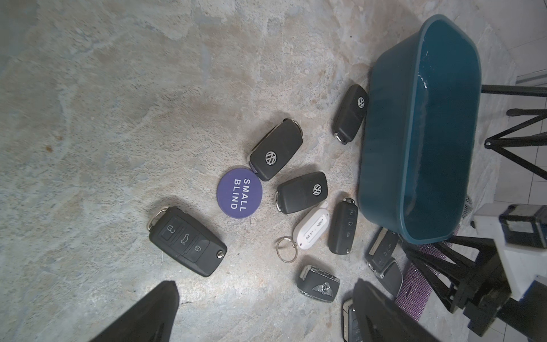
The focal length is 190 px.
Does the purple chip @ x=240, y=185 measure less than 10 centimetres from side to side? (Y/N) Y.
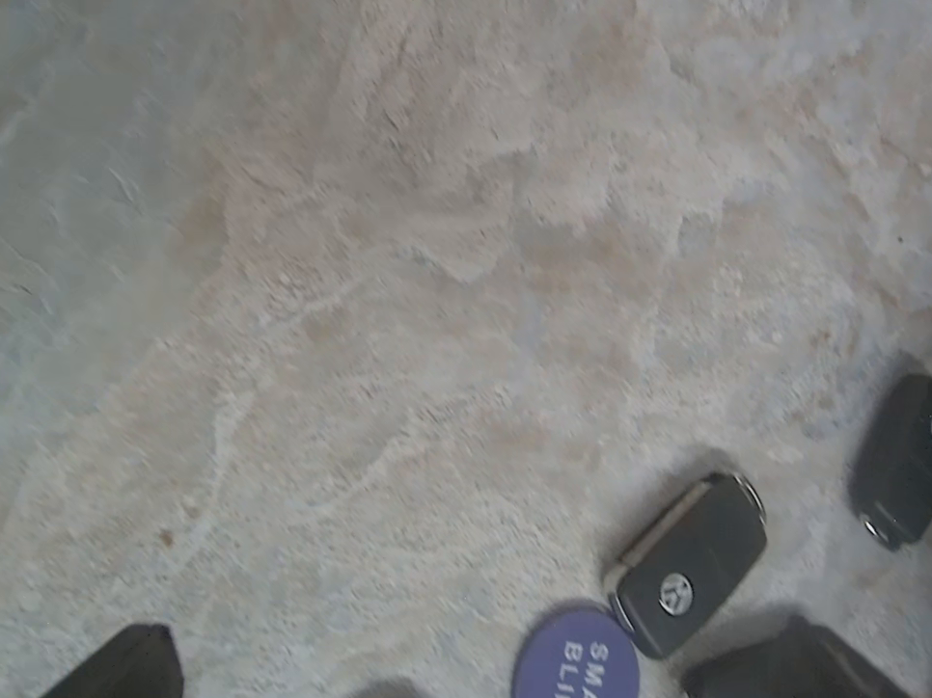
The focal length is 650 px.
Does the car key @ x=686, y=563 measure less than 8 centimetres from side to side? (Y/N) Y.
